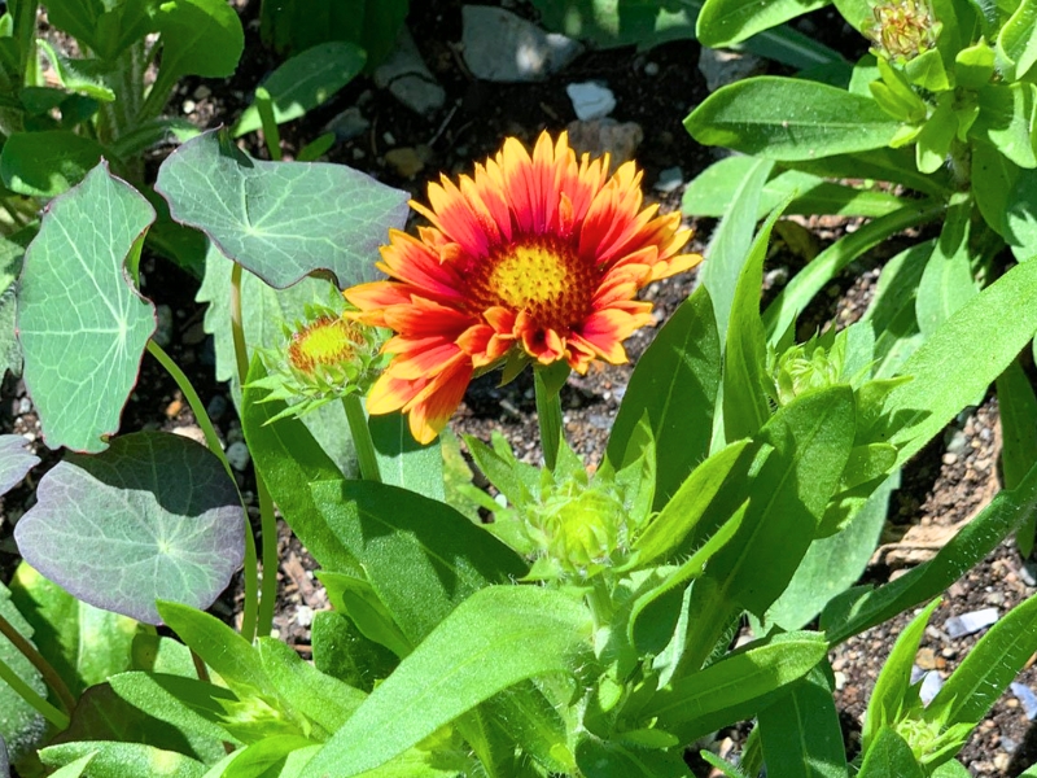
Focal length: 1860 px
Operator: What's the spatial distance between point x=428, y=610 and the green stem at x=259, y=485?
Robot: 0.084 m
Operator: What's the z-distance of the green unopened bud at x=322, y=361 from the camera?
Robot: 0.345 m
Operator: How far into the scene is point x=617, y=113, counting from the camera?
Robot: 0.517 m
Operator: In terms of distance from the camera, does the green stem at x=259, y=485 exceed point x=690, y=82?
Robot: no
Operator: What distance is there between the purple-tinged leaf at x=84, y=310 and the green unopened bud at x=322, y=361?
Robot: 0.083 m
Operator: Tell me how far into the scene the purple-tinged leaf at x=84, y=310 sits, measured from the camera.
Robot: 0.403 m
